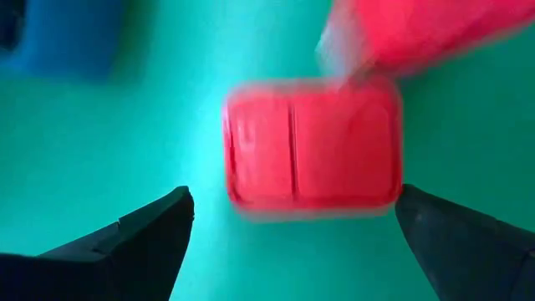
Input: For the hand to aim right at the red-lidded paprika tin seen at (313, 144), up or down according to its camera?
Output: Up
